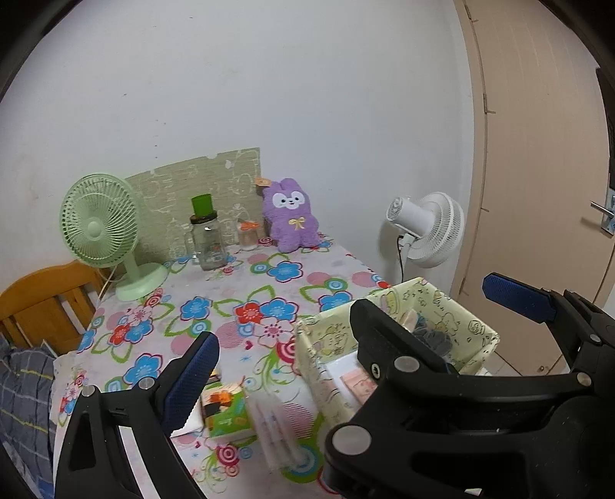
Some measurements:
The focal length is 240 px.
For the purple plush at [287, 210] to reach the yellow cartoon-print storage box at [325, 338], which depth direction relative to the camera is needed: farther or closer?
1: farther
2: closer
2
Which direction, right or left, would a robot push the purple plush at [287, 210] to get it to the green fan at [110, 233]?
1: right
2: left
2
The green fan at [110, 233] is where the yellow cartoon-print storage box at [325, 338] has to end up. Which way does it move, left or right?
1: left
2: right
1
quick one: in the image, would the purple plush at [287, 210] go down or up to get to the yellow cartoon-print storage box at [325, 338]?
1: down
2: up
1
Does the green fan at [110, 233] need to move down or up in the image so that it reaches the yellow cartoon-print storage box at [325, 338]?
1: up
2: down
2
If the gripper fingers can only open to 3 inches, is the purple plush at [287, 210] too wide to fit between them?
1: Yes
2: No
1
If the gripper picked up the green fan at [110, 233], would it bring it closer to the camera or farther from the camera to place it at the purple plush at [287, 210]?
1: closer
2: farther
2
